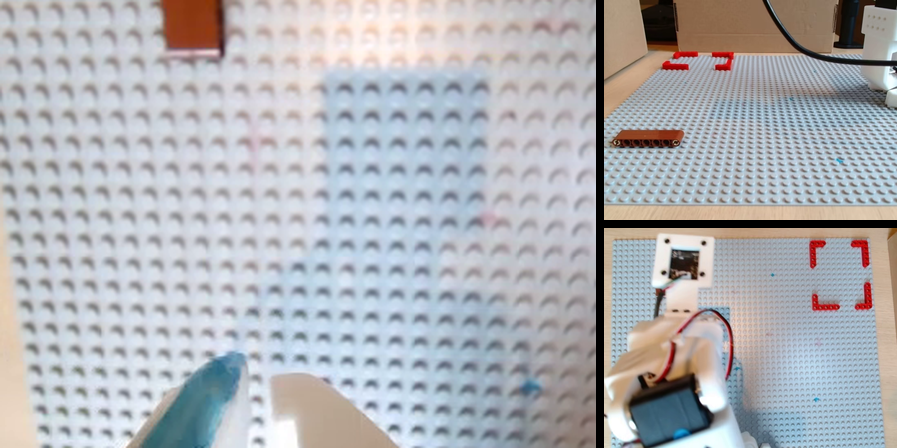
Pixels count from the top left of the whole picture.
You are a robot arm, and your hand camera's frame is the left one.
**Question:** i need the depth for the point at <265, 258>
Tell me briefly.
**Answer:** Estimated at 0.17m.

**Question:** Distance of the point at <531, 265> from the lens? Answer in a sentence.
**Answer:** That's 0.16m.

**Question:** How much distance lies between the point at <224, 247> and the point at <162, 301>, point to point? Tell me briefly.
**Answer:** Best guess: 0.03m.

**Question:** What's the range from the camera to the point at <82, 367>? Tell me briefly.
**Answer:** Depth: 0.18m.

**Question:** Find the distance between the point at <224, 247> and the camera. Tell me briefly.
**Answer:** Looks like 0.17m.

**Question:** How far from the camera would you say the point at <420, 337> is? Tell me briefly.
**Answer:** Estimated at 0.17m.

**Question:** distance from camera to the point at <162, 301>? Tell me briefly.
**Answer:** Roughly 0.18m.

